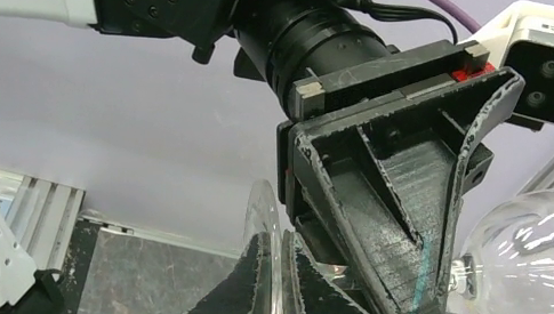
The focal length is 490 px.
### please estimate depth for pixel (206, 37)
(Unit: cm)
26.0 centimetres.

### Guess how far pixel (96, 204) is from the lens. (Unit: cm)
It's about 80.5 centimetres away.

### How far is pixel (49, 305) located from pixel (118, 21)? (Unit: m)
I'd say 0.326 metres.

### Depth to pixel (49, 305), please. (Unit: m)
I'd estimate 0.471 metres.

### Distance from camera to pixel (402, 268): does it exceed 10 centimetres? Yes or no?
yes

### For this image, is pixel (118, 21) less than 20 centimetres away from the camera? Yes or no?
no

